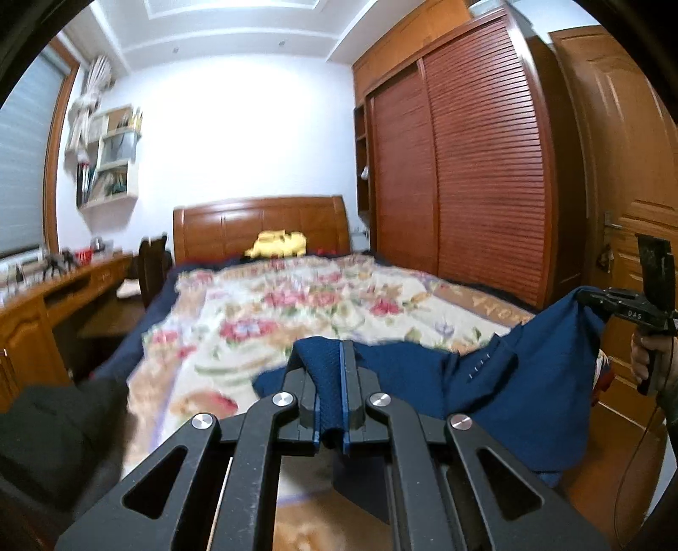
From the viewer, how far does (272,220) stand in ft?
6.250

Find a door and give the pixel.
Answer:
[626,178]

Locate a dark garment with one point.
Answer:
[55,428]

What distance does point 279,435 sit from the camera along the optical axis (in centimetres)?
6.8

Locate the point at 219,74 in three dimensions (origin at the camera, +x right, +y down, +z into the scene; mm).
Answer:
(-954, -1772, 1520)

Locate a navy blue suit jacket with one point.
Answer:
[500, 394]

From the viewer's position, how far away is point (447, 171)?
1138 mm

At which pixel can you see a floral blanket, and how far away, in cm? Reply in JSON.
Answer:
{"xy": [296, 305], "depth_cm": 104.4}

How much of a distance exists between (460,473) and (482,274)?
118.1 cm

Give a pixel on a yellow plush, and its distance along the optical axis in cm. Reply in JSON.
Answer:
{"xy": [278, 243], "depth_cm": 177.8}

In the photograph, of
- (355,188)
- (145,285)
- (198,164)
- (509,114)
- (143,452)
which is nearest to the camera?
(143,452)

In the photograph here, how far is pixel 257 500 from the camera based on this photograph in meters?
0.041

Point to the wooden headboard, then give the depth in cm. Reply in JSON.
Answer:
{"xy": [258, 224], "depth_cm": 187.1}

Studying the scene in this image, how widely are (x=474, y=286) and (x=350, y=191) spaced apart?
147.1cm

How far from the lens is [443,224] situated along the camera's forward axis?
1.239 metres

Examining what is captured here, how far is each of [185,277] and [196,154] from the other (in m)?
0.991

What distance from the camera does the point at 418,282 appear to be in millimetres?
1086

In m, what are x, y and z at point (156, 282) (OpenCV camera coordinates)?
(-0.998, -0.014, 1.246)

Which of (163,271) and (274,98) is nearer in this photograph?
(163,271)

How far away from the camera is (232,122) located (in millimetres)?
1681

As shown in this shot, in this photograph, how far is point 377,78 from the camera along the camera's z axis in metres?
1.569

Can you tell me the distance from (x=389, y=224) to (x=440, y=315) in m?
1.007

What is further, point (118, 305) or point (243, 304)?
point (118, 305)
